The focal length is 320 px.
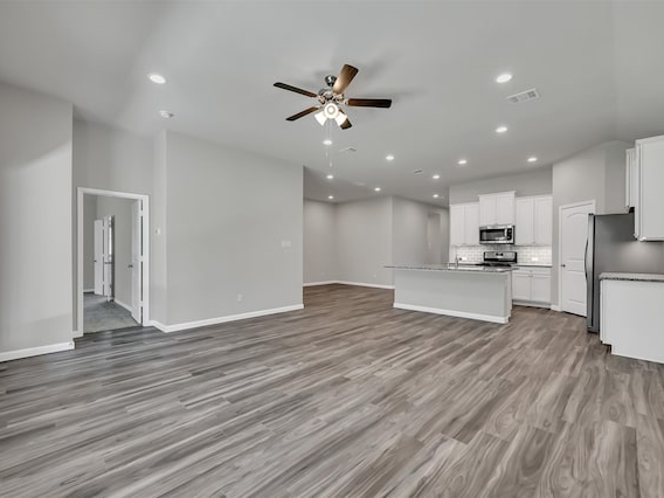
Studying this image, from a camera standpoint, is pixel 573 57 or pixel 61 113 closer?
pixel 573 57

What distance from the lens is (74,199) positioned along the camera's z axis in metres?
4.64

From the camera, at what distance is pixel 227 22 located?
2549mm

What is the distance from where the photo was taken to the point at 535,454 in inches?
79.2

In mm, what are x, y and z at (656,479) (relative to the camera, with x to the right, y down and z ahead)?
(1797, 1280, 1805)

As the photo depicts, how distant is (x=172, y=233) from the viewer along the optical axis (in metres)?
4.93

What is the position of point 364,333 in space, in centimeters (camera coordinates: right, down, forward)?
(48, 127, 483)

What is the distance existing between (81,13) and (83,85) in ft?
4.66

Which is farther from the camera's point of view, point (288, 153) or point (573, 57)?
point (288, 153)

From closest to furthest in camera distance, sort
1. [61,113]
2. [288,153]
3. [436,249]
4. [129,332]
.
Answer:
[61,113] → [129,332] → [288,153] → [436,249]

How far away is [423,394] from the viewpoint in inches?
111

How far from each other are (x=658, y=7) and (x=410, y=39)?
175 cm

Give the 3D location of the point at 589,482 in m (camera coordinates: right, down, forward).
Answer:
(1.40, 1.27, 1.77)

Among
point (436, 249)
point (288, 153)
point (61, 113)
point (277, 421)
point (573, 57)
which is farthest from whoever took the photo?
point (436, 249)

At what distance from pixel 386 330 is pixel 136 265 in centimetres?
431

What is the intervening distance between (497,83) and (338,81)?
1775 millimetres

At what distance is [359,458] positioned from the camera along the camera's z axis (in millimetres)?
1953

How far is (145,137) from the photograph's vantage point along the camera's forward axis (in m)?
5.24

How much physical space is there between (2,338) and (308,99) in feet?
14.4

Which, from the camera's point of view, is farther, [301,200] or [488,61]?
[301,200]

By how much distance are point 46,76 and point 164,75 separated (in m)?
1.29

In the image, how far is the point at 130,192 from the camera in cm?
513

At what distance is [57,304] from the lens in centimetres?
394
